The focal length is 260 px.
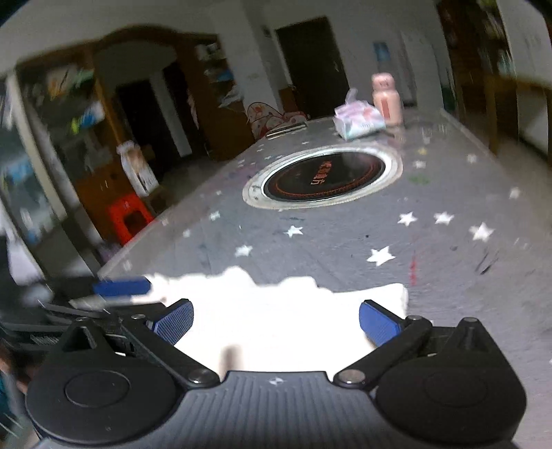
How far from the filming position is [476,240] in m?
0.205

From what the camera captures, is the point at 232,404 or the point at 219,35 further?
the point at 219,35

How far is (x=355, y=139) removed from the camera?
588 mm

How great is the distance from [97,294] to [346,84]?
4.838m

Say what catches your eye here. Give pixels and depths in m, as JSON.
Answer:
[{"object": "garment", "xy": [276, 311], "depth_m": 0.195}, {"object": "red stool", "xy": [129, 219], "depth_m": 1.784}]

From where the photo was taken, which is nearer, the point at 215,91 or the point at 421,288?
the point at 421,288

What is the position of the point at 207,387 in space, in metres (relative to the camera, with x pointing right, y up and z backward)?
(-0.016, -0.036, -0.053)

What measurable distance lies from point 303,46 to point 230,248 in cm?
483.2

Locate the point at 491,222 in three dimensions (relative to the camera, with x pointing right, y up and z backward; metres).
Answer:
(0.244, 0.019, -0.214)

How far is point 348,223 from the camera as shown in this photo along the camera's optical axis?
0.300m

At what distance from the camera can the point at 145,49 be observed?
2.426 m

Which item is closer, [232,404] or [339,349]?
[232,404]

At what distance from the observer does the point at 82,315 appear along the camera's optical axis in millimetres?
138

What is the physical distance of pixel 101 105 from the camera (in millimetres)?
1737

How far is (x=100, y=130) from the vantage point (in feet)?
6.095

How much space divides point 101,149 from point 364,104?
232.6cm

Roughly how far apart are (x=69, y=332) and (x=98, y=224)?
2.139 metres

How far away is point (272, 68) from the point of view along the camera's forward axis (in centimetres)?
361.3
